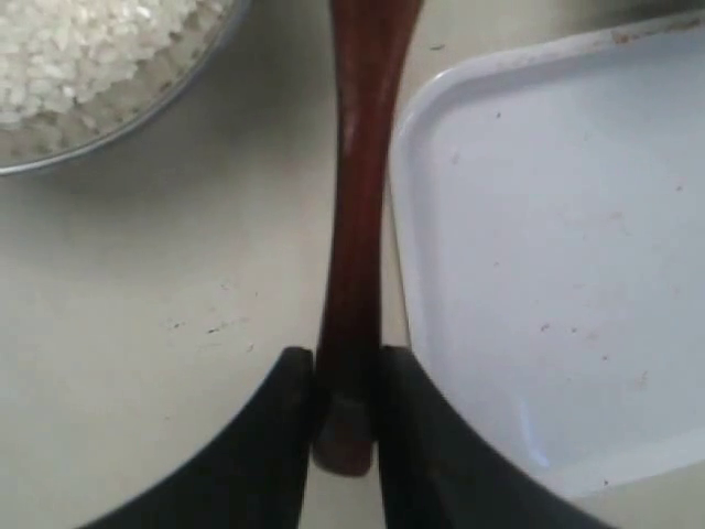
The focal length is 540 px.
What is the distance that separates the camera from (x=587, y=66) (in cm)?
19.7

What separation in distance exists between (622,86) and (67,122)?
0.619 ft

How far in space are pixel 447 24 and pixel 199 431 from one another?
7.94 inches

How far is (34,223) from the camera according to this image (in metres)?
0.190

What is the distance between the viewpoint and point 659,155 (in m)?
0.224

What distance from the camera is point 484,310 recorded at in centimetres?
24.6

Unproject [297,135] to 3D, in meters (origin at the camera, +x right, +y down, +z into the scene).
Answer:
(-0.019, -0.038, 0.193)

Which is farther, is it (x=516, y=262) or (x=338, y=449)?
(x=516, y=262)

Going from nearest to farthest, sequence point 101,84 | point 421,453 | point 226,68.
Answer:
1. point 421,453
2. point 101,84
3. point 226,68

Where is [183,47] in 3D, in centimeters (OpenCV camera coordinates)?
(-4.1, -4.8, 13.4)

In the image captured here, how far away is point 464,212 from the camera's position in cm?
22.0

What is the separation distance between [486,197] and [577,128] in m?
0.043

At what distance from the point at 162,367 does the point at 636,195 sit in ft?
0.697

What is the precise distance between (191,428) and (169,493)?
0.198 meters

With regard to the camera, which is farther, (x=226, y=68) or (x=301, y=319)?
(x=301, y=319)

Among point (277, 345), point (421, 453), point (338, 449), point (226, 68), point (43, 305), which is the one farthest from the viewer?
point (277, 345)

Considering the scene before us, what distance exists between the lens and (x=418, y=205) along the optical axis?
0.211m

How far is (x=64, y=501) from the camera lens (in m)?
0.256

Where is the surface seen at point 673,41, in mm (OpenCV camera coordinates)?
(116, -72, 197)

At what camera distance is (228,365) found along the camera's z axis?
9.31 inches

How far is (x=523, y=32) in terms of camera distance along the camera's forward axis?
19.1 centimetres

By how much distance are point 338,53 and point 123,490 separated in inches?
9.82

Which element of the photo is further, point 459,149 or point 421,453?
point 459,149
